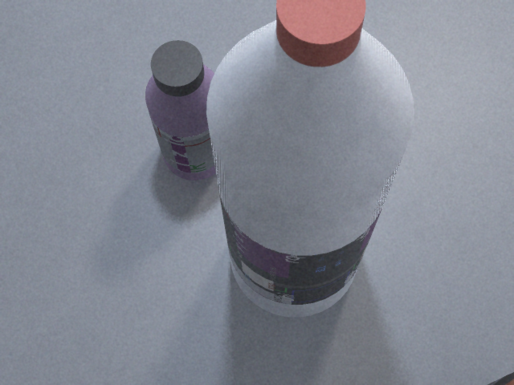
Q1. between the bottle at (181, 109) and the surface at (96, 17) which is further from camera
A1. the surface at (96, 17)

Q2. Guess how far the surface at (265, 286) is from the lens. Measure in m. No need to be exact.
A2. 0.49 meters

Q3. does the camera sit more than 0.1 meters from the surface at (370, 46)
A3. yes

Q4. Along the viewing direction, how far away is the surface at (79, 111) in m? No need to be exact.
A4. 0.61 meters

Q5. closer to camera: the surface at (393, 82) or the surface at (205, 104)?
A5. the surface at (393, 82)

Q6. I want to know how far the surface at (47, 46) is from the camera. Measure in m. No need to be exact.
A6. 0.63 meters

